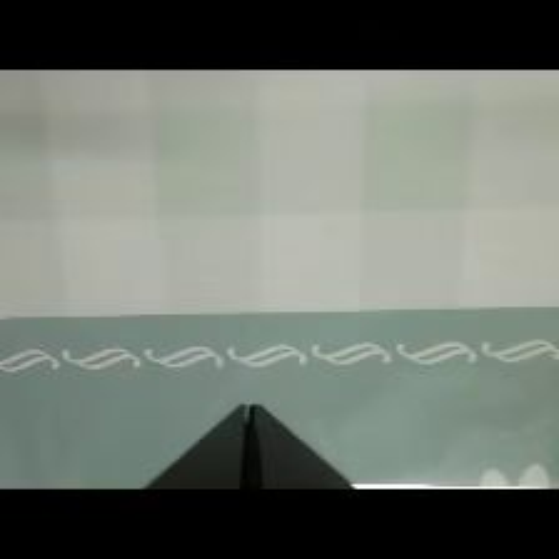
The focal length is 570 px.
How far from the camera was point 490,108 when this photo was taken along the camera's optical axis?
22.3 centimetres

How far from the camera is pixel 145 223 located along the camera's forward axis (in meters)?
0.238

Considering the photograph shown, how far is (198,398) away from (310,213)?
9.7 centimetres

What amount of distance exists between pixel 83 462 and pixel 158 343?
0.072m

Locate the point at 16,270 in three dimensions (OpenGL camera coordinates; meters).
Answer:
(-0.097, 0.017, -0.244)

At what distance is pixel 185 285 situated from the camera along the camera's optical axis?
0.246 meters

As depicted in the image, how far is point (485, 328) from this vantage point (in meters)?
0.251

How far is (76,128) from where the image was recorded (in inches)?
8.88

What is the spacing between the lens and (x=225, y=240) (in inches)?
9.45

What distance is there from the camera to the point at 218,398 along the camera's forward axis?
262 millimetres

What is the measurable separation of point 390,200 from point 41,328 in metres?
0.160

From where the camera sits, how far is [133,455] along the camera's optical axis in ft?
0.888

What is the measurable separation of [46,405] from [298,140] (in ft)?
0.533

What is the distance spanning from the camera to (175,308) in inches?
9.82

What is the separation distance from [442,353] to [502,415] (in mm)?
43

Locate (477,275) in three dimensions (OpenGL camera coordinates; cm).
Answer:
(10.0, 1.5, -24.4)

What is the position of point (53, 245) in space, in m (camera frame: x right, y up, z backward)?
(-0.080, 0.027, -0.241)

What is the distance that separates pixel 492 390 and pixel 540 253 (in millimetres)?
64
